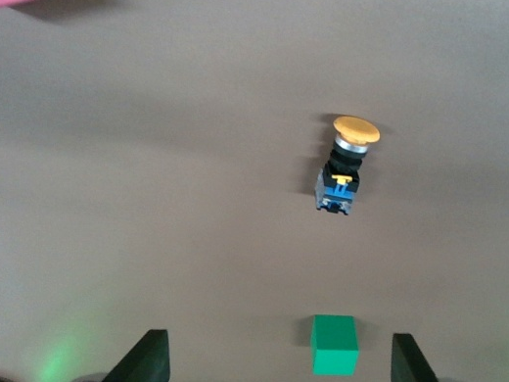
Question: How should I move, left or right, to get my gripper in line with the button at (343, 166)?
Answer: Right.

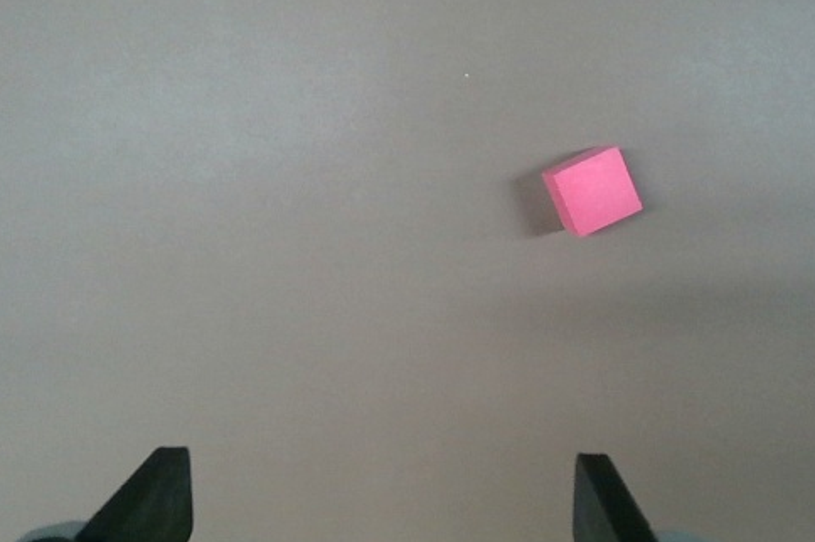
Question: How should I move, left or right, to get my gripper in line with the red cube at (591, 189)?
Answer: Right.

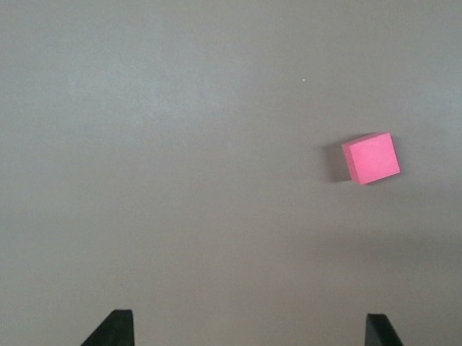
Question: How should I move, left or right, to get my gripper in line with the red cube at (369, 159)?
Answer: Right.

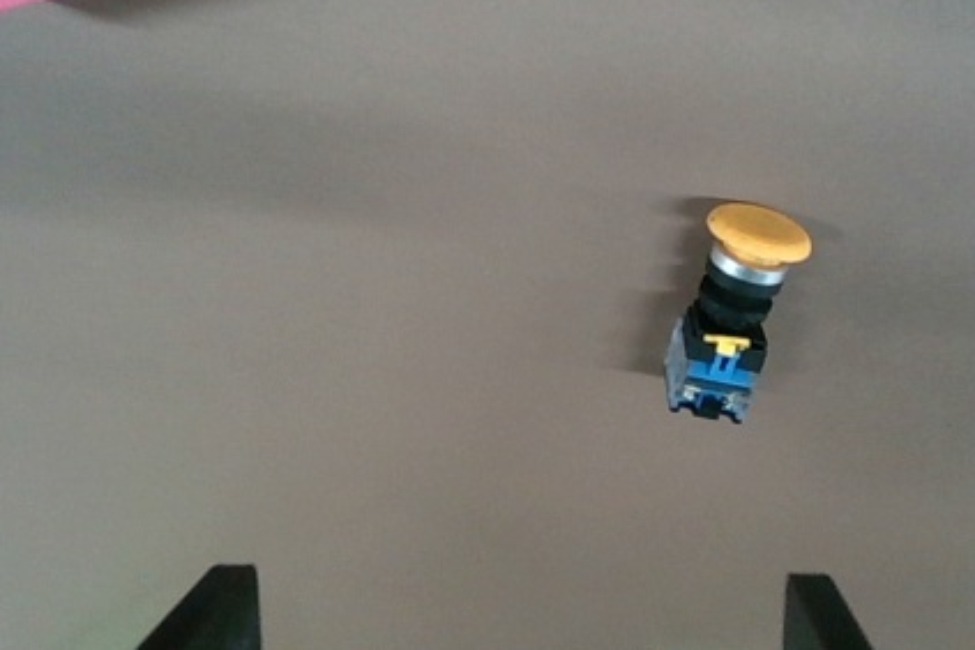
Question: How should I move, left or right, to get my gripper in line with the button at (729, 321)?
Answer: Right.

